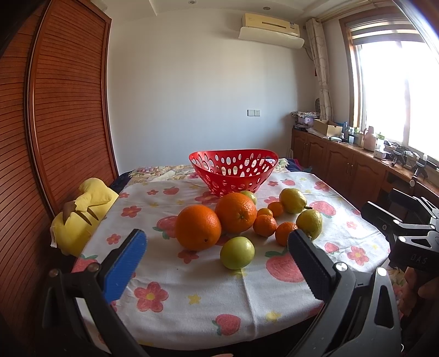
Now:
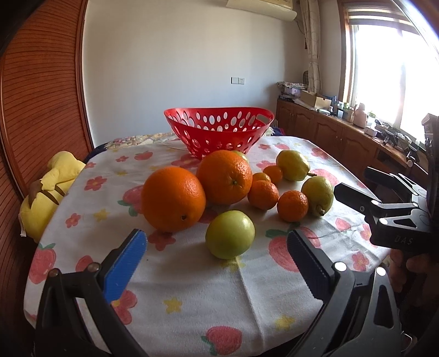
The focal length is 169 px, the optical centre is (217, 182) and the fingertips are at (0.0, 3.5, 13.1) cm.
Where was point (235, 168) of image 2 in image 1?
[242, 207]
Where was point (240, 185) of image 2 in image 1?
[246, 219]
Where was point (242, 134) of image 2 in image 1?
[252, 177]
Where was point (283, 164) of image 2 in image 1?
[284, 201]
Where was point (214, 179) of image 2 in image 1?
[227, 214]
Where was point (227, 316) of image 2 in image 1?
[232, 308]
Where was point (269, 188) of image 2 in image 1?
[269, 220]
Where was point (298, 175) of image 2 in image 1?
[296, 209]
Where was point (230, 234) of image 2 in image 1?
[237, 252]
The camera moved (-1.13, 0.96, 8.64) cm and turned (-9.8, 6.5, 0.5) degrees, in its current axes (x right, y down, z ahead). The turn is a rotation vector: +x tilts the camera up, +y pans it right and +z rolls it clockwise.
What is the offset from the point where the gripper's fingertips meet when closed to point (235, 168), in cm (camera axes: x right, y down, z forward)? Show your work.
Same point in image 1: (242, 207)
Lens distortion: small
Corrected for the turn = (242, 207) rotated by (9.8, -6.5, -0.5) degrees = (223, 178)
Disparity in x = 223 − 235 = -12 px
Pixels from centre = 223 − 217 = 6 px
Depth = (focal length × move right − pixels from centre × move ahead) / disparity = (169 × (-1.13) − 6 × 8.64) / (-12) = (-190.97 − 51.84) / (-12) = -242.81 / (-12) = 20.2 cm
Right of the camera = (x − centre x) × depth / focal length = (235 − 217) × 20.2 / 169 = 2.2 cm
Down from the camera = (y − centre y) × depth / focal length = (168 − 182) × 20.2 / 169 = -1.7 cm
Offset = (right, down, depth) − fingertips = (2.2, -1.7, 20.2) − (0.0, 3.5, 13.1) = (2.2, -5.2, 7.1) cm
Would closing now pinch that exact spot? no
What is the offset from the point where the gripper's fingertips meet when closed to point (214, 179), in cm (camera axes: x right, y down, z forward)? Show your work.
Same point in image 1: (227, 214)
Lens distortion: small
Corrected for the turn = (227, 214) rotated by (9.8, -6.5, -0.5) degrees = (208, 185)
Disparity in x = 208 − 214 = -6 px, too small to triangulate
Depth ≈ 20.4 cm
Right of the camera = (x − centre x) × depth / focal length = (214 − 217) × 20.4 / 169 = -0.4 cm
Down from the camera = (y − centre y) × depth / focal length = (179 − 182) × 20.4 / 169 = -0.4 cm
Offset = (right, down, depth) − fingertips = (-0.4, -0.4, 20.4) − (0.0, 3.5, 13.1) = (-0.4, -3.9, 7.3) cm
Would closing now pinch that exact spot? no
